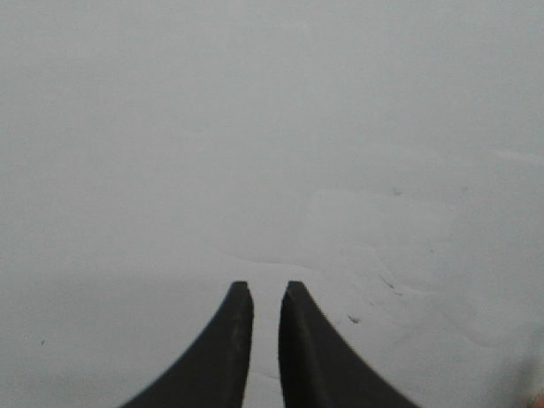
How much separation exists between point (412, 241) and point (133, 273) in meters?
0.139

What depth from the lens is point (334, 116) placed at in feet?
0.668

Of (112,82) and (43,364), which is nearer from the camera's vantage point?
(112,82)

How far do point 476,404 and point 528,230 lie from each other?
104 mm

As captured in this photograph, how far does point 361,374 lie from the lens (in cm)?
8.2

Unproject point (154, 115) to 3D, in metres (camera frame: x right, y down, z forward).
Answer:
(-0.055, -0.042, 0.205)

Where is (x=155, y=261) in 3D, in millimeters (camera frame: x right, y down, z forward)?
(-58, 28, 217)

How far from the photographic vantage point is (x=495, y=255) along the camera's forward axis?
21.6 centimetres

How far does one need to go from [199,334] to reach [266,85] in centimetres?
13.8

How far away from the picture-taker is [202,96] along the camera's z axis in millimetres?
202

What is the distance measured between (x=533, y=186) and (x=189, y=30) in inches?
6.90

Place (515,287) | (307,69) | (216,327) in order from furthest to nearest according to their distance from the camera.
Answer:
(515,287) > (307,69) > (216,327)

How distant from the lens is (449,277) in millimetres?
220

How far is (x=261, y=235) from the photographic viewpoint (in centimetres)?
21.4

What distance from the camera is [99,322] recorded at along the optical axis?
226 millimetres

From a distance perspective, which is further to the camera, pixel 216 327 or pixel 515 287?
pixel 515 287

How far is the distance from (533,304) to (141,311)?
0.199 m

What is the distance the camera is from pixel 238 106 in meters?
0.203

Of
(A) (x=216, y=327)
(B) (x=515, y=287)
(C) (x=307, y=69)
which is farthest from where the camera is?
(B) (x=515, y=287)

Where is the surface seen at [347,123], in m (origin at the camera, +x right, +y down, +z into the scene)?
(0.035, -0.038, 0.204)

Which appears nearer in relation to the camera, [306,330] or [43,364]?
[306,330]

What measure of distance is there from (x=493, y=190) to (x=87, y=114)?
19.6 centimetres

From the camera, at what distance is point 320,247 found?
21.5 cm
